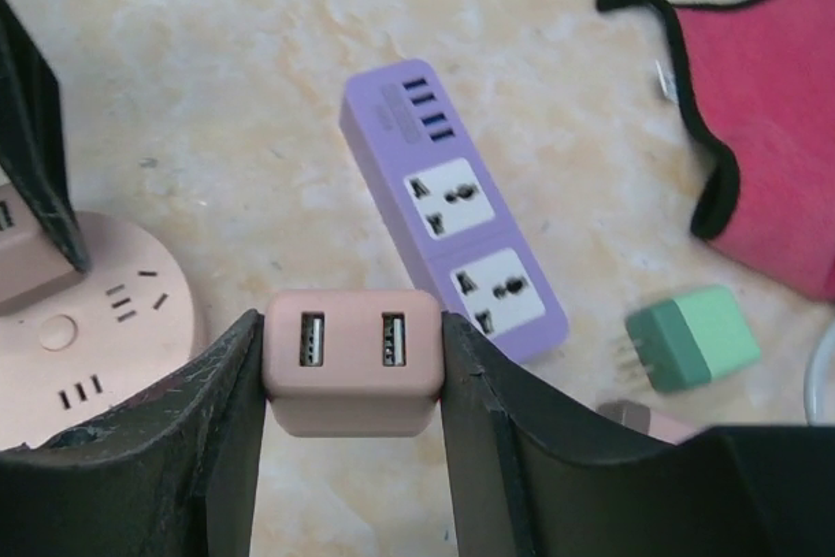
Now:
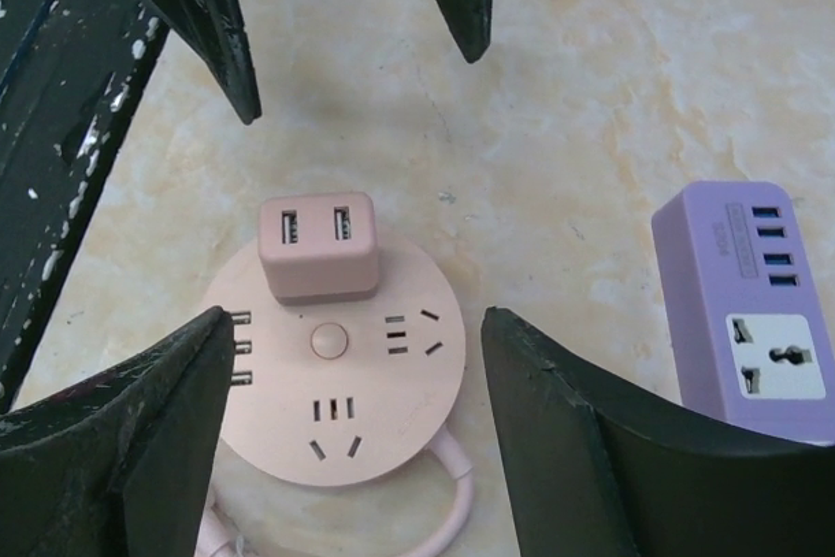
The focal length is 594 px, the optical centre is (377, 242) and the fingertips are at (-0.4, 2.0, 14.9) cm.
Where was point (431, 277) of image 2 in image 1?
[139, 239]
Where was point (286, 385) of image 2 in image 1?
[27, 389]
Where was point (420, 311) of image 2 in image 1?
[138, 273]
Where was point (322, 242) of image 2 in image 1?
out of view
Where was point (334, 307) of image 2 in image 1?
[51, 300]
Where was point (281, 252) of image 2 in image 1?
out of view
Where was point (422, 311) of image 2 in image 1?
[139, 272]
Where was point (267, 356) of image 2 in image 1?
out of view
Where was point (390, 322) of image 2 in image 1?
[112, 293]
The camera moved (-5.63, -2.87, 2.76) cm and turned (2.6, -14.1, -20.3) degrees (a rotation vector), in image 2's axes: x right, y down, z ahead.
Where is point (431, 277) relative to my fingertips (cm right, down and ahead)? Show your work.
Same point in image 1: (139, 239)
Lens distortion: small
Corrected for the turn = (139, 239) rotated by (-2.6, 14.1, 20.3) degrees = (304, 212)
Parallax in x = 304 - 431 = -127 px
Pixels from centre = 304 - 377 = -73 px
Depth = (focal length * move right - pixels from centre * move ahead) / parallax = (594 * (-5.63) - (-73) * 2.76) / (-127) = (-3344.22 - (-201.48)) / (-127) = -3142.74 / (-127) = 24.7 cm
Right of the camera = (x - centre x) * depth / focal length = (431 - 377) * 24.7 / 594 = 2.2 cm
Down from the camera = (y - centre y) * depth / focal length = (277 - 242) * 24.7 / 594 = 1.5 cm
From the fingertips = (right, down, depth) - fingertips = (2.2, 1.5, 24.7) - (-0.4, 2.0, 14.9) = (2.6, -0.5, 9.8) cm
Is that point where the fingertips would close? no
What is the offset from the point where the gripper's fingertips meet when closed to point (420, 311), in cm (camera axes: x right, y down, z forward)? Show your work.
Same point in image 1: (138, 273)
Lens distortion: small
Corrected for the turn = (138, 273) rotated by (-2.6, 14.1, 20.3) degrees = (292, 242)
Parallax in x = 292 - 420 = -128 px
Pixels from centre = 292 - 377 = -85 px
Depth = (focal length * move right - pixels from centre * move ahead) / parallax = (594 * (-5.63) - (-85) * 2.76) / (-128) = (-3344.22 - (-234.6)) / (-128) = -3109.62 / (-128) = 24.3 cm
Right of the camera = (x - centre x) * depth / focal length = (420 - 377) * 24.3 / 594 = 1.8 cm
Down from the camera = (y - centre y) * depth / focal length = (311 - 242) * 24.3 / 594 = 2.8 cm
From the fingertips = (right, down, depth) - fingertips = (1.8, 2.8, 24.3) - (-0.4, 2.0, 14.9) = (2.2, 0.8, 9.4) cm
Is that point where the fingertips would close? no
